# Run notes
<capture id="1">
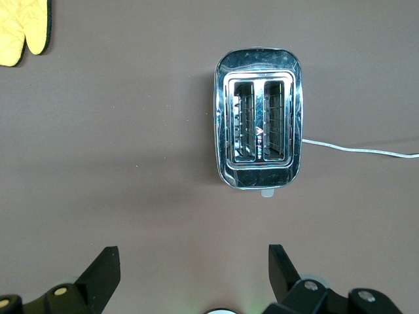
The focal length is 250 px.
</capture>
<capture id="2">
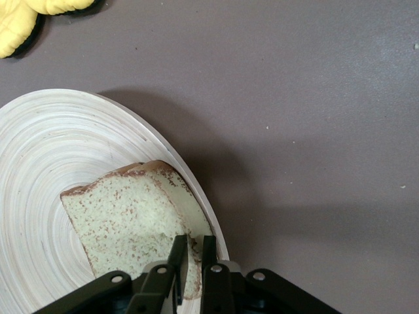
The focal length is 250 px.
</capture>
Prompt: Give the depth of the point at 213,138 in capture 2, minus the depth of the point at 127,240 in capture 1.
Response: -46.7 cm

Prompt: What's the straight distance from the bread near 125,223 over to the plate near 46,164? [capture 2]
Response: 12.6 cm

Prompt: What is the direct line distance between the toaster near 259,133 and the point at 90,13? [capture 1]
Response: 48.0 cm

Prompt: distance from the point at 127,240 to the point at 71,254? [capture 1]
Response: 15.9 cm

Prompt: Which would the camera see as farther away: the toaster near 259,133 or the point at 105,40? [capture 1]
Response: The point at 105,40

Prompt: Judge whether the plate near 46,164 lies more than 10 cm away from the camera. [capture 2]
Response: Yes

